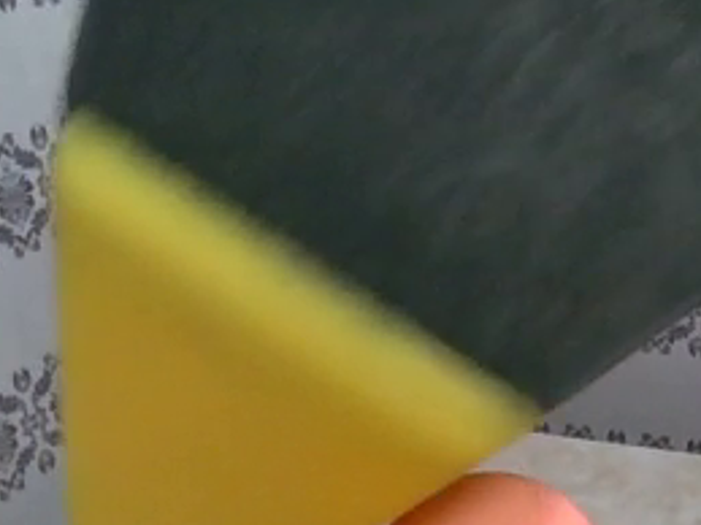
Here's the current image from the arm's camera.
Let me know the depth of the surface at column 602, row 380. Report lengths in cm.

approx. 75.9 cm

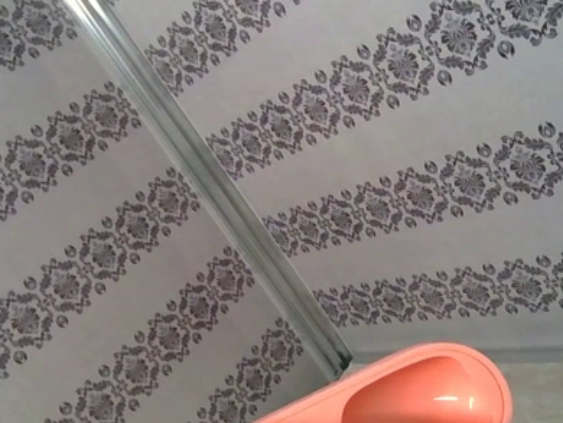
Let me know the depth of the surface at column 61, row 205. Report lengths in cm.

approx. 66.3 cm

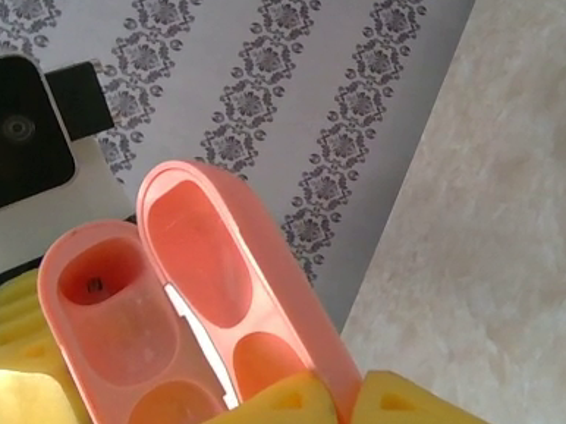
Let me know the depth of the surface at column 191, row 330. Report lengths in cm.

approx. 10.7 cm

